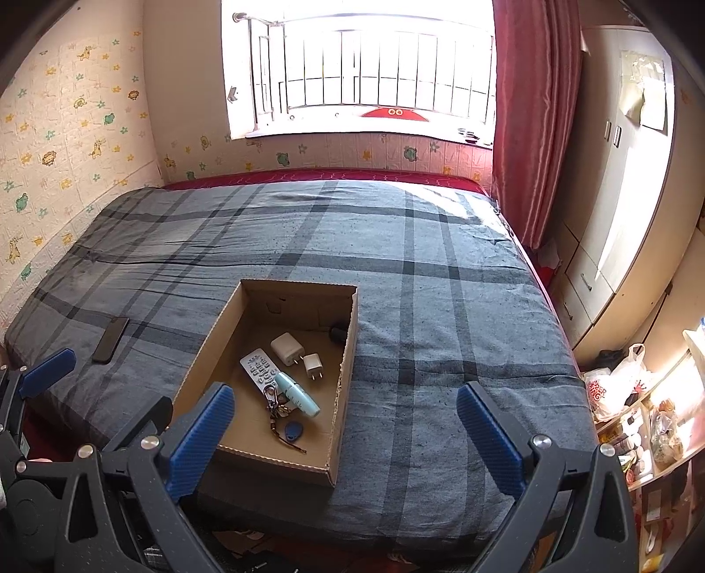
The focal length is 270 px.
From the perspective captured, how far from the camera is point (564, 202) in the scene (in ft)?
3.39

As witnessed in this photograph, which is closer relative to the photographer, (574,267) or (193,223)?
(193,223)

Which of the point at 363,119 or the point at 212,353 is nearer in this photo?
the point at 212,353

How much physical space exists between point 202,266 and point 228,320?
0.39m

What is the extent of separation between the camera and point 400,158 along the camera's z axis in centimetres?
126.3

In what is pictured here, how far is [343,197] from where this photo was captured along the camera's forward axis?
936mm

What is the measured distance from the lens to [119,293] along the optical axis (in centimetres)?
61.7

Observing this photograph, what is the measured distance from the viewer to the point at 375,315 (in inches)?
21.42

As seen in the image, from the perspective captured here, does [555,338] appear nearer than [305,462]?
No

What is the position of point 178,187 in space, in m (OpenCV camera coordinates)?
(-1.093, -0.763, 1.380)

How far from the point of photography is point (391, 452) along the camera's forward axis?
34.5 centimetres

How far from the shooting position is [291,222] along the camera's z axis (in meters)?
0.83

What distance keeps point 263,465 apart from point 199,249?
72.6 cm

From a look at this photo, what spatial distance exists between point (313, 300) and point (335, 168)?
1130 mm

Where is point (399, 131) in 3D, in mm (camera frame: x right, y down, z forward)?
(262, -885, 1156)

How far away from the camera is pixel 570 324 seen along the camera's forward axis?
3.300ft

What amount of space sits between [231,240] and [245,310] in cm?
41.0
